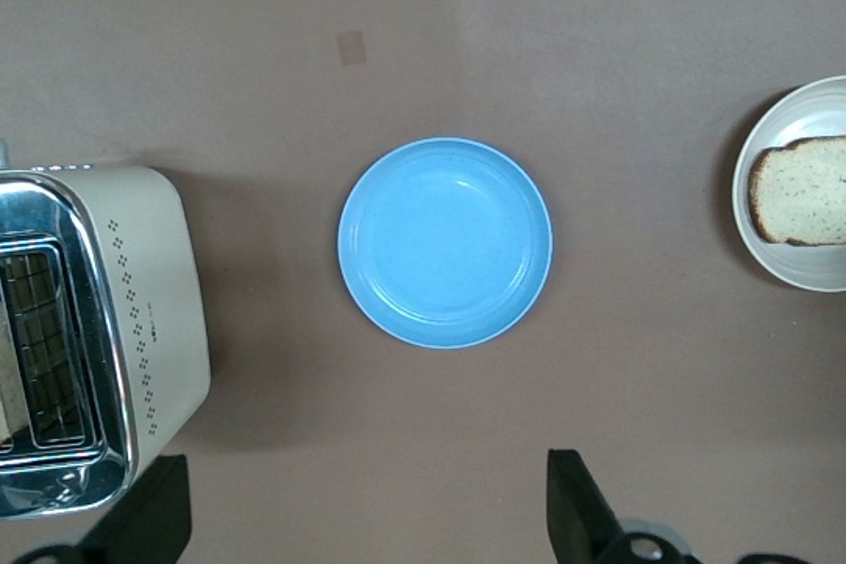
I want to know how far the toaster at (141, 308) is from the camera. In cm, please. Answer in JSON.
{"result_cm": 45.8}
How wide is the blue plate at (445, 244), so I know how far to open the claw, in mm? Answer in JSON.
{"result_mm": 201}
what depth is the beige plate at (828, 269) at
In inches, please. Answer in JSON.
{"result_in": 22.5}
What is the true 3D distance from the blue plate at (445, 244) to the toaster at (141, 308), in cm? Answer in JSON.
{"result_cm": 27.1}
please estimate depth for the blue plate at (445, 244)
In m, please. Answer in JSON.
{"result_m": 0.579}
